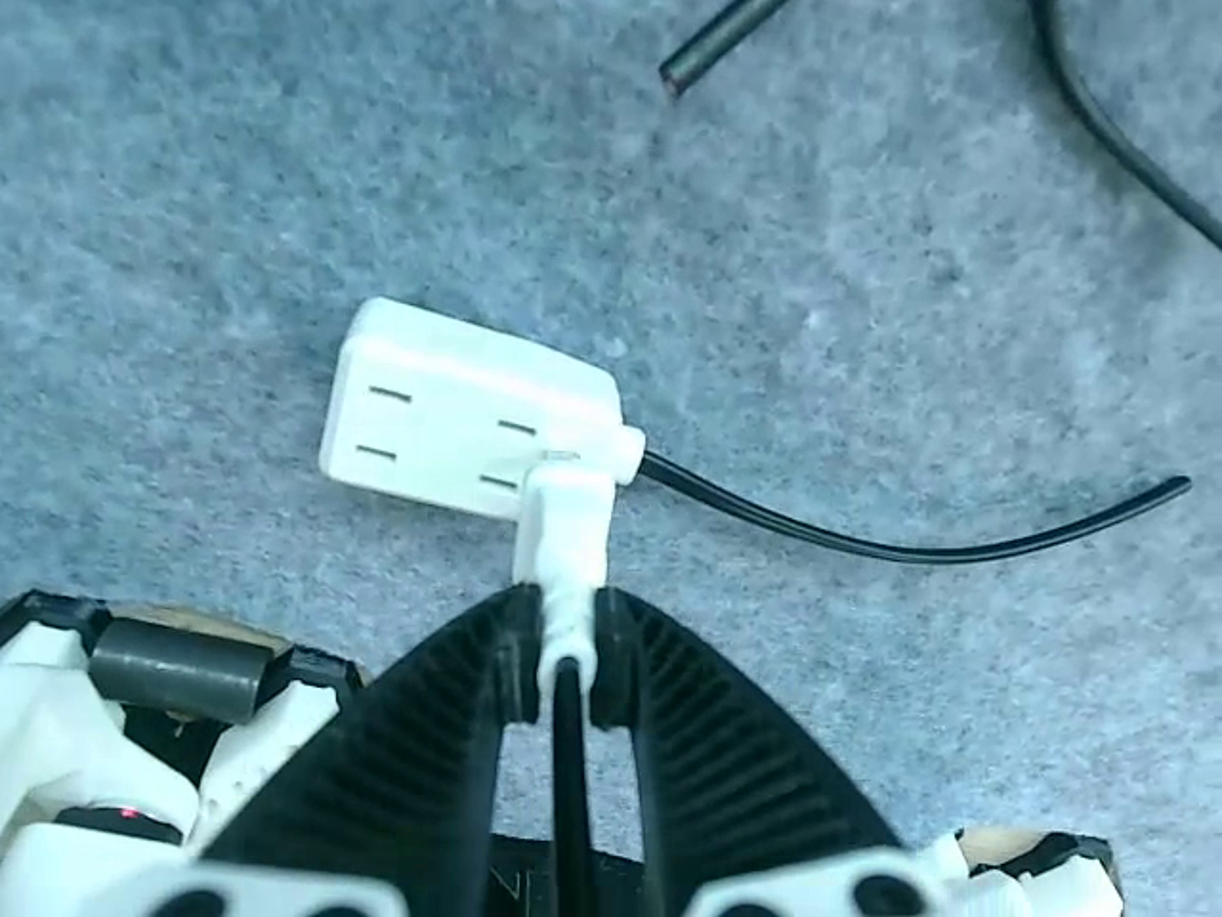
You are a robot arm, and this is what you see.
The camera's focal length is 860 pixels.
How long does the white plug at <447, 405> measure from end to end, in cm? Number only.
5.4
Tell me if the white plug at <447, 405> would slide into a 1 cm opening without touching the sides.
no
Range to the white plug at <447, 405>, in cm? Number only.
14.5
